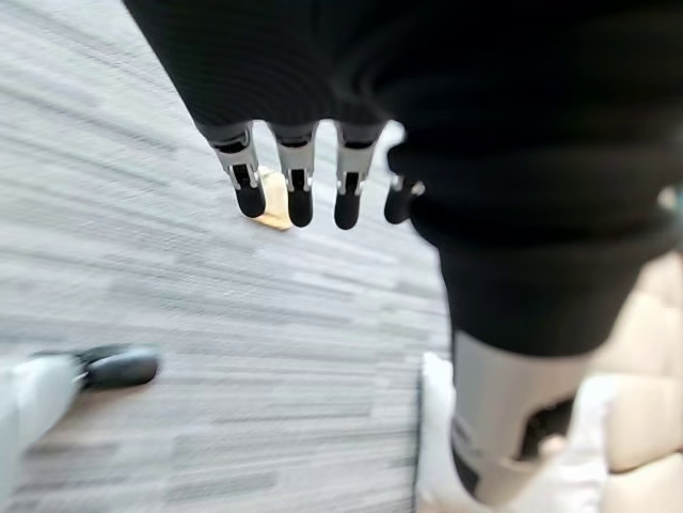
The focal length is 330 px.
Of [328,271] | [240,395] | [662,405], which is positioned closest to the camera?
[240,395]

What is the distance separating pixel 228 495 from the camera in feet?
2.116

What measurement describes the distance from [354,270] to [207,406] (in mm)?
452

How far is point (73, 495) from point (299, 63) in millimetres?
717

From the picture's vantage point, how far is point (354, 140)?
114 mm

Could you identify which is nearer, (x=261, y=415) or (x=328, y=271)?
(x=261, y=415)

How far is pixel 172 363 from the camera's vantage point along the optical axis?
606mm

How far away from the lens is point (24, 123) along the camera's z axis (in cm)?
51.4

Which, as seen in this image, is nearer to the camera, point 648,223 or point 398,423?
point 648,223

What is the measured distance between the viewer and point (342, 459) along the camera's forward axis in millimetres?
803

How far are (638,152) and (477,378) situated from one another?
4.5 cm

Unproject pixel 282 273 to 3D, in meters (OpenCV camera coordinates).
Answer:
(-0.147, -0.006, 0.748)

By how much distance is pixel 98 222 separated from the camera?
560 millimetres

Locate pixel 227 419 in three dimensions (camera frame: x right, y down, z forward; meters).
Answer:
(-0.235, 0.282, 0.655)

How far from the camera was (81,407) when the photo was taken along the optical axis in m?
0.526

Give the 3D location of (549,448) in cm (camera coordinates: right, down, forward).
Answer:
(4.0, 3.5, 6.7)

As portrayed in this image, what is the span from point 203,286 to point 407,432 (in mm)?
676

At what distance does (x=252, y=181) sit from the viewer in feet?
0.514

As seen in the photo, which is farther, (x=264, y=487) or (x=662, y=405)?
(x=662, y=405)

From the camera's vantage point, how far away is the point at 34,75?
0.527m

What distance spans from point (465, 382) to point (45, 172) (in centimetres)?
70.3

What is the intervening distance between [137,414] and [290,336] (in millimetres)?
308

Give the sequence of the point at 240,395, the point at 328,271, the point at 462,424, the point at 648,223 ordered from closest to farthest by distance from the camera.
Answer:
1. the point at 648,223
2. the point at 462,424
3. the point at 240,395
4. the point at 328,271
